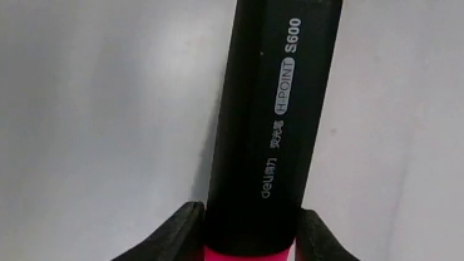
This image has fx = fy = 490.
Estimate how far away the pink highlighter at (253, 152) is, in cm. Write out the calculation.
Physical span ≈ 2.5 cm
Endpoints: (215, 146), (310, 163)
Apparent span = √((310 − 215)² + (163 − 146)²) = 97 px
Depth = focal length × physical span ÷ apparent span = 490 × 2.5 ÷ 97 = 12.6 cm
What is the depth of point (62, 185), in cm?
30.4
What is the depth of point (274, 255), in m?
0.10
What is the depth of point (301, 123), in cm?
12.4
